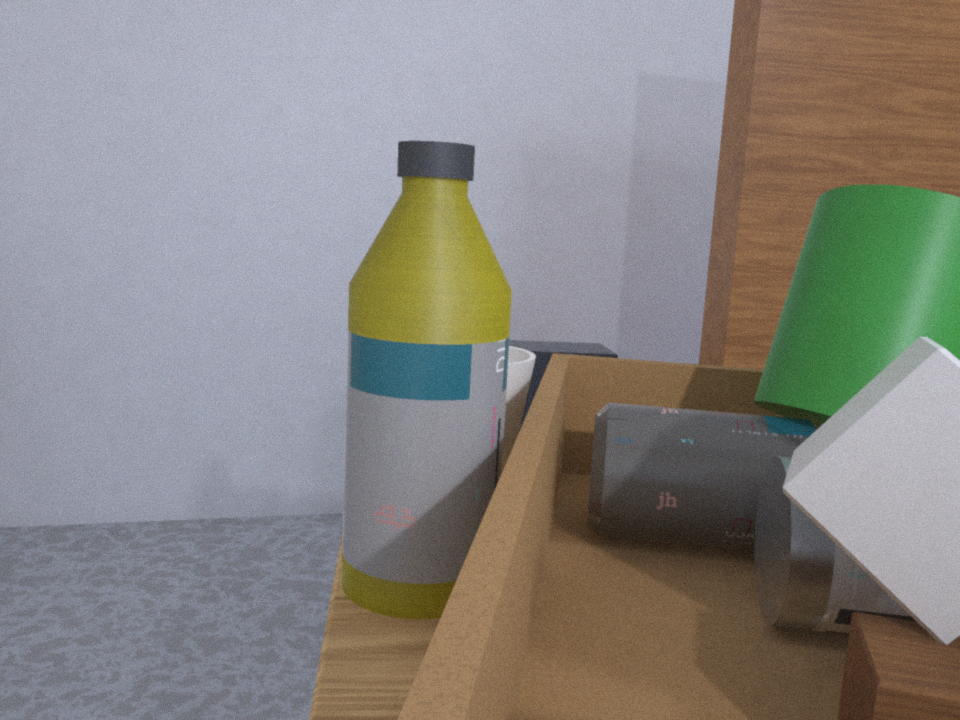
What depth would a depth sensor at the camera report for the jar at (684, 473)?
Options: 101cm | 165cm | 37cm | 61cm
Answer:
37cm
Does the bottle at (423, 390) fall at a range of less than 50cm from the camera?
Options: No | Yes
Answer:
Yes
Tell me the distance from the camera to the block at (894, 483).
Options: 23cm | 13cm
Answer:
23cm
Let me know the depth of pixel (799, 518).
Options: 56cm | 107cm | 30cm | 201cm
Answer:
30cm
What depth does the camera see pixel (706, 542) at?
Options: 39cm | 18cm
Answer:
39cm
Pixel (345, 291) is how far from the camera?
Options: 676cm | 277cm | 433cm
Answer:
277cm
